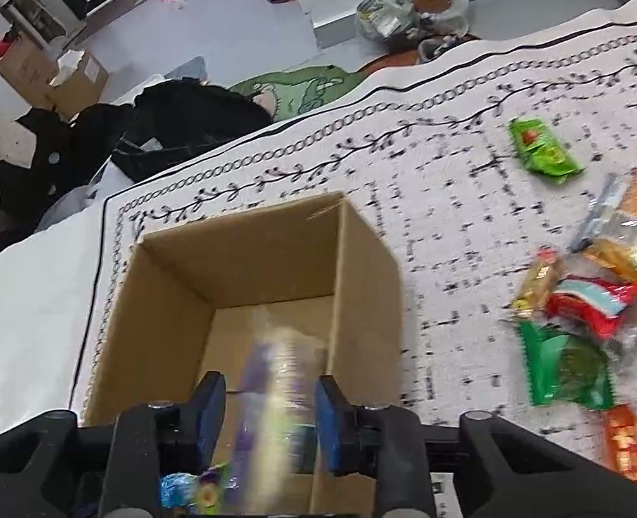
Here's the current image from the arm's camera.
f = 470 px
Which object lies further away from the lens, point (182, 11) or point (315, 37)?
Point (182, 11).
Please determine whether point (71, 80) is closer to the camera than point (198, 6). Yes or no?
Yes.
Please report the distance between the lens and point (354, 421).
Around 0.3 feet.
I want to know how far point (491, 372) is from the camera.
Around 0.9 feet.
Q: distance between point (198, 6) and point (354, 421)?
Around 7.1 feet.
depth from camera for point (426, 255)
Around 1.1 feet.
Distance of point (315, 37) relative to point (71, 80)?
Around 3.3 feet.
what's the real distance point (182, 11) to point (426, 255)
Around 6.8 feet.
